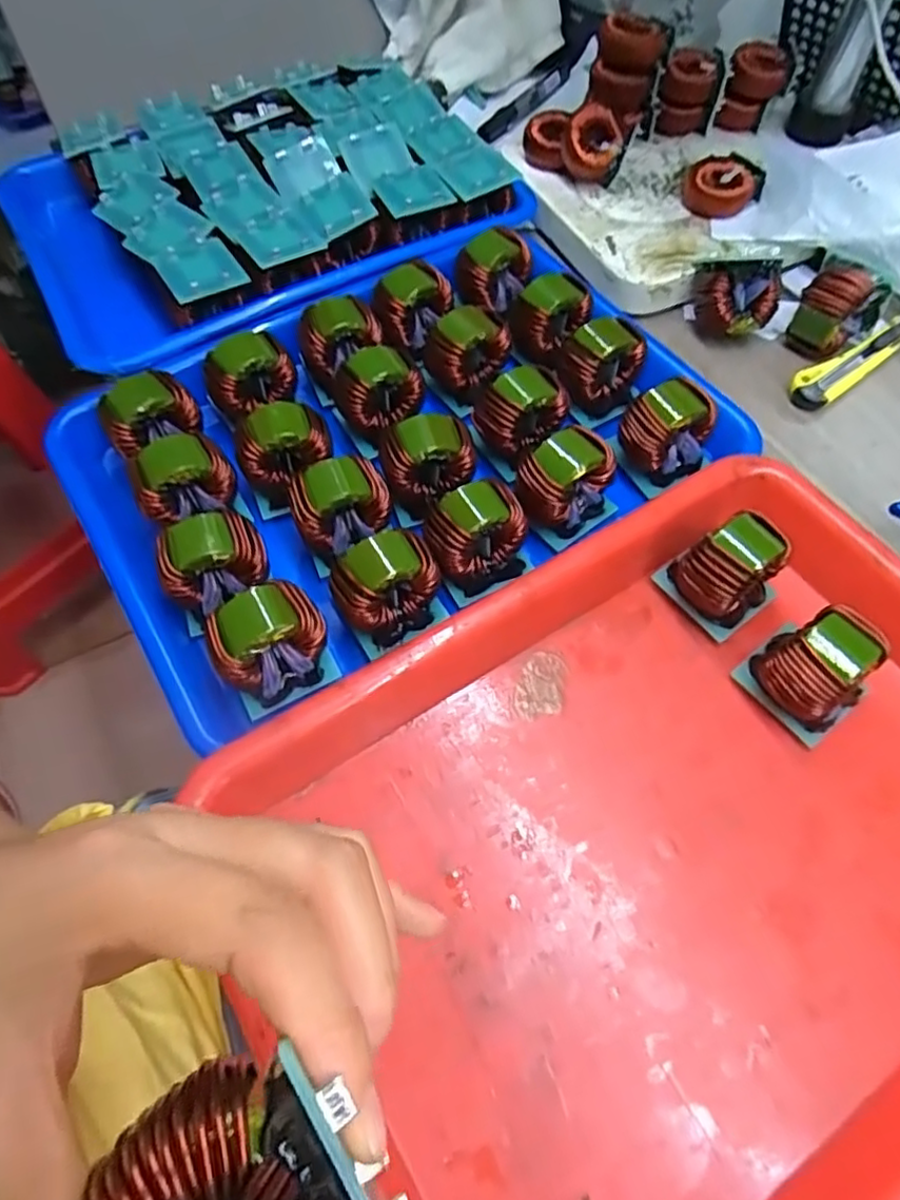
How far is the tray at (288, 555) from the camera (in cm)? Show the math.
Edge pixels: (152, 673), (702, 375)
Real size ≈ 33.8 cm
Apparent size = √((702 - 152)² + (673 - 375)²) = 626 px
Focal length ≈ 660 px
Depth = focal length × real size / apparent size = 660 × 33.8 / 626 = 35.6 cm
